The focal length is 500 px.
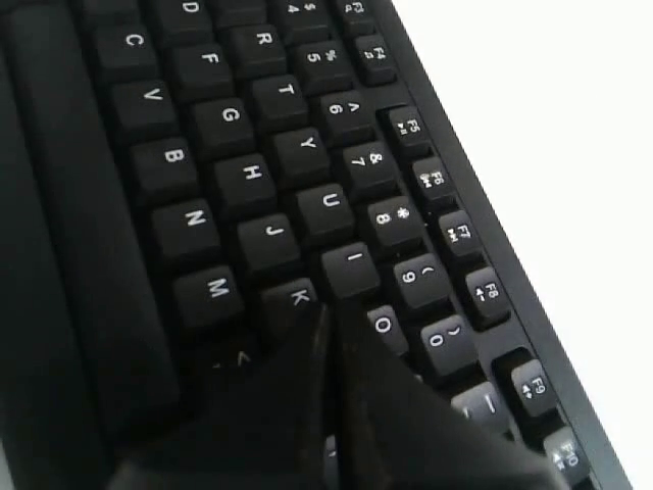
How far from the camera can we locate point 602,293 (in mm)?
195

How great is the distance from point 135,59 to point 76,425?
9.6 centimetres

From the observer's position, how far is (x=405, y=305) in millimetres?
140

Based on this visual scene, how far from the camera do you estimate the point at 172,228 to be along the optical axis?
13.0 cm

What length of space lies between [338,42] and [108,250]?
0.10 m

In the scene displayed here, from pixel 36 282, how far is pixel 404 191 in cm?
10.3

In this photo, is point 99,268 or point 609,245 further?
point 609,245

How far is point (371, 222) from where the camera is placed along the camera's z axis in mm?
146

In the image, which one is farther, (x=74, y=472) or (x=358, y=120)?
(x=358, y=120)

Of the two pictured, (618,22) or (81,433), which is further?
(618,22)

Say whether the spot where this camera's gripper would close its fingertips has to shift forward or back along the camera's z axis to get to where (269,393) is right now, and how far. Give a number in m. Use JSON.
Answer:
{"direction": "back", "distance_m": 0.045}

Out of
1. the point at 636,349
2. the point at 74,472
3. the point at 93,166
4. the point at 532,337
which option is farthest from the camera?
the point at 636,349

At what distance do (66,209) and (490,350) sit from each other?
120 mm

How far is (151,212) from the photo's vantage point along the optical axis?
0.13 m

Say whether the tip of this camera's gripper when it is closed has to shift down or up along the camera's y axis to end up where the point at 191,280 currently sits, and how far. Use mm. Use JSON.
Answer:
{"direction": "up", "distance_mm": 20}

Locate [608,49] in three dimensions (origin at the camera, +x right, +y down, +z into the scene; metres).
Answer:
(0.139, -0.086, 0.250)

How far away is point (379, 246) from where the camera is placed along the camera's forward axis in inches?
5.71

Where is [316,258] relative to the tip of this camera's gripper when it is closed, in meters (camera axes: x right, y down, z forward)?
(-0.004, -0.024, 0.018)

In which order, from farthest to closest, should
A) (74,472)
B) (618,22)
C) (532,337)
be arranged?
(618,22) → (532,337) → (74,472)

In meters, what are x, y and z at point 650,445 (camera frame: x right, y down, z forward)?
(0.114, 0.078, 0.178)

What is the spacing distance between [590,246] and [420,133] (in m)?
0.09

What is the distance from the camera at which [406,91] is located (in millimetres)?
173

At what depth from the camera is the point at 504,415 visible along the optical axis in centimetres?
13.8

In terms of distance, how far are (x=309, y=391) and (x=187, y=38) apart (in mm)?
118

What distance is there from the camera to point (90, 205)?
0.13m

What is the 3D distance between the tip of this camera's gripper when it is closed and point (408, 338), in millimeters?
28

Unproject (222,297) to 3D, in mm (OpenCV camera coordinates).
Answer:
(-26, 18, 127)
